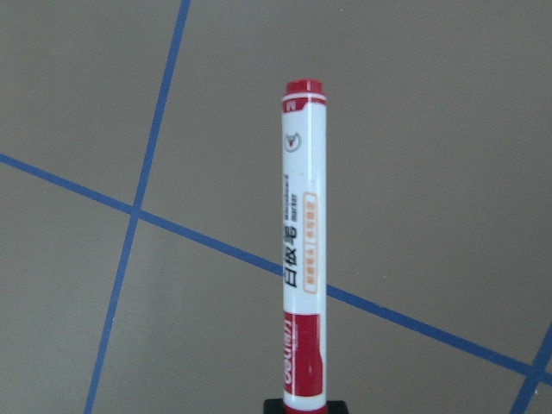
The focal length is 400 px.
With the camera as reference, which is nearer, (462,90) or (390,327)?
(462,90)

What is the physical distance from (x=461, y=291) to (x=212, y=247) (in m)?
0.235

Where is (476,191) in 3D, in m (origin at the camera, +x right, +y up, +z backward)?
(0.166, 0.014, -0.331)

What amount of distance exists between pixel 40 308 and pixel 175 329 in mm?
189

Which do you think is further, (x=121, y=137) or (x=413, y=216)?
(x=121, y=137)

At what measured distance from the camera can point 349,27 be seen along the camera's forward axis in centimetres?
35.0

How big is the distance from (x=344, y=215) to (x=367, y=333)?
111mm

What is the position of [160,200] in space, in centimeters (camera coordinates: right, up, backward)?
(-12.2, 0.9, -42.3)

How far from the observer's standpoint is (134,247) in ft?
1.438

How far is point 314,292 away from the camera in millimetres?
124

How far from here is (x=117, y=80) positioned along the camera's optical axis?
426mm

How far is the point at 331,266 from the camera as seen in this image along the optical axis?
1.225ft

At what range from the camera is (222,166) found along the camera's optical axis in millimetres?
398

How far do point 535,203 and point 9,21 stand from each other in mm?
580

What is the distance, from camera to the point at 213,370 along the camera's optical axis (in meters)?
0.421

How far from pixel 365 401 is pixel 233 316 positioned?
14.9 centimetres

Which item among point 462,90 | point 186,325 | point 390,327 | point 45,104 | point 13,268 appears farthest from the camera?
point 13,268

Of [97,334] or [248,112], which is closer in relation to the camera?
[248,112]

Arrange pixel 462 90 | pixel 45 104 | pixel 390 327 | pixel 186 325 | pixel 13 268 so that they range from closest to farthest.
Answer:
pixel 462 90 → pixel 390 327 → pixel 186 325 → pixel 45 104 → pixel 13 268

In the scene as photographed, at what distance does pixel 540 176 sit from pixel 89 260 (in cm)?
45.5

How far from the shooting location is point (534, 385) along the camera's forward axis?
330mm

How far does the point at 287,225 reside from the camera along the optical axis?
0.126 meters

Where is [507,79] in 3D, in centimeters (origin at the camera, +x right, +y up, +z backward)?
(18.4, 10.2, -31.7)
